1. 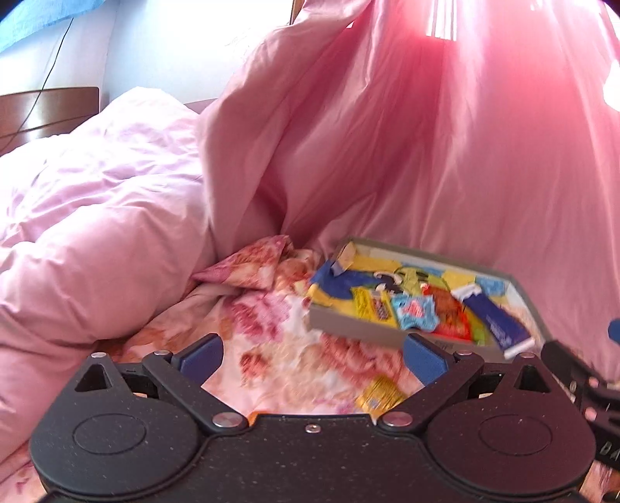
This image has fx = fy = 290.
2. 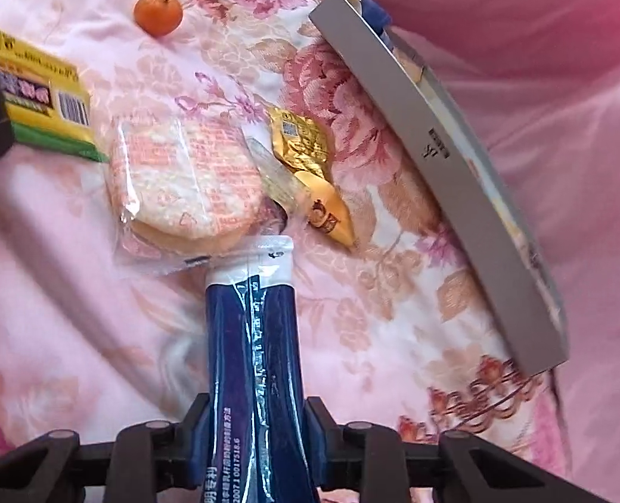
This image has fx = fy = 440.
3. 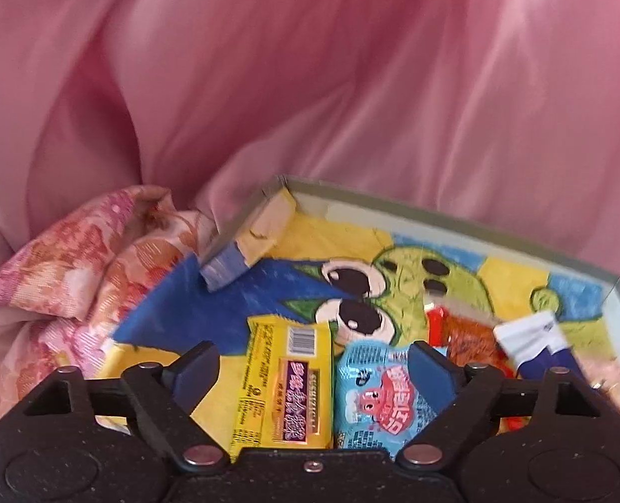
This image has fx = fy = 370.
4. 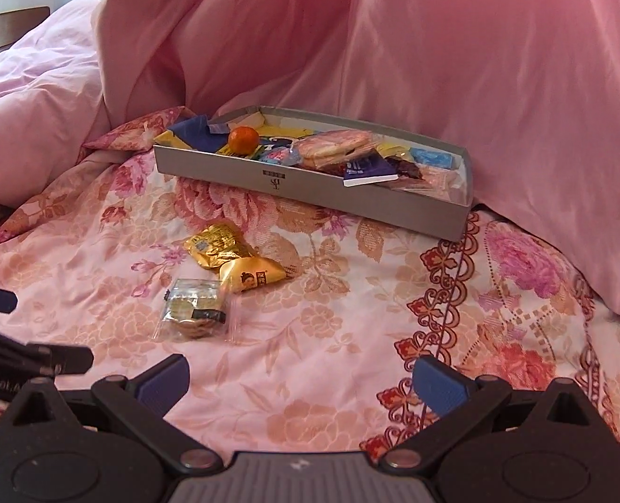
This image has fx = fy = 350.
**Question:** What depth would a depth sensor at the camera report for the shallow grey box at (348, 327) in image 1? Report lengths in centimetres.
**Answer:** 33.4 cm.

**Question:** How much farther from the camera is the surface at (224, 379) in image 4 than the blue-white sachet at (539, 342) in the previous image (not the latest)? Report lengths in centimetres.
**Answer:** 3.6 cm.

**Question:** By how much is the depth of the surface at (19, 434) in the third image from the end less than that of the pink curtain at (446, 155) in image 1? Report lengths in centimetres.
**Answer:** 35.3 cm.

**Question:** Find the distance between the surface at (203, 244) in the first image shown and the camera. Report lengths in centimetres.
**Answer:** 39.9 cm.

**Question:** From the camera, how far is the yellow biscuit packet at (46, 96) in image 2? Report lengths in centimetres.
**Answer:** 14.5 cm.

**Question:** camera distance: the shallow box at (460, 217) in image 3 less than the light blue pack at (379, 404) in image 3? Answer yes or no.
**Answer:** No.

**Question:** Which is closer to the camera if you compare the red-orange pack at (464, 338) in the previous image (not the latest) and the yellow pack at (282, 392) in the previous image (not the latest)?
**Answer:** The yellow pack.

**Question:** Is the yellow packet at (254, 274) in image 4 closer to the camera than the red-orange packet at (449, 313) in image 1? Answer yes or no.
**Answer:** Yes.

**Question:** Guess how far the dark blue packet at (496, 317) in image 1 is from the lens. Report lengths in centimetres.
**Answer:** 32.2 cm.

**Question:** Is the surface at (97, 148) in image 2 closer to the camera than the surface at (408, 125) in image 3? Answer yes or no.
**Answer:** Yes.

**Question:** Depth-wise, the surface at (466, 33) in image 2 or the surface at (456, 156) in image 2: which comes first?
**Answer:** The surface at (456, 156) in image 2.

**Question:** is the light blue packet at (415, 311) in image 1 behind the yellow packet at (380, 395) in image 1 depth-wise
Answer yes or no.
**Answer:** Yes.

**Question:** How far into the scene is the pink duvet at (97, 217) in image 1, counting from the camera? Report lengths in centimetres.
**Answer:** 28.7 cm.

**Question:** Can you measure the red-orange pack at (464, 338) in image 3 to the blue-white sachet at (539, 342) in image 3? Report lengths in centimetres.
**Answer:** 5.1 cm.

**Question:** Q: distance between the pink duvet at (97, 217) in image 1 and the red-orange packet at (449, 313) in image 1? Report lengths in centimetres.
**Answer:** 49.2 cm.

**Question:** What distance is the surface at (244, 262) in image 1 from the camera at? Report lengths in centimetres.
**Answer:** 42.6 cm.

